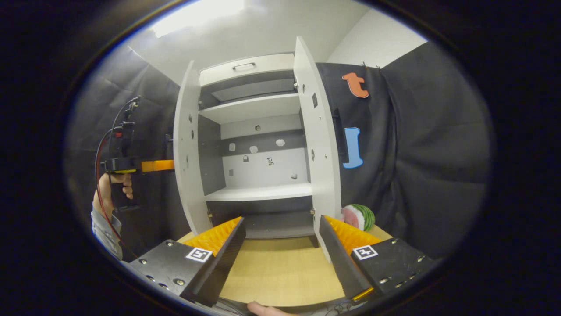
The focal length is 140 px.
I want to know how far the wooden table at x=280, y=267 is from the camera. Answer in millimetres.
405 millimeters
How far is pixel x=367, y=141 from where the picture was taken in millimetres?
851 millimeters
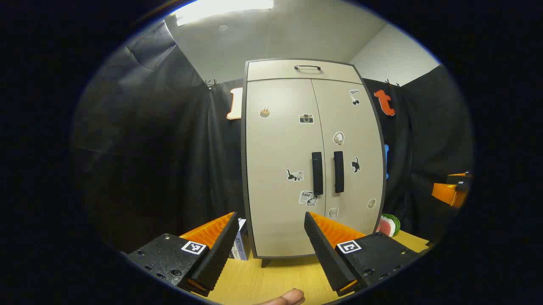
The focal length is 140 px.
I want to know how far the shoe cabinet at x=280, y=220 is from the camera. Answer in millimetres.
391 millimeters
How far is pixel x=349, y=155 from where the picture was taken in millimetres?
377 millimeters
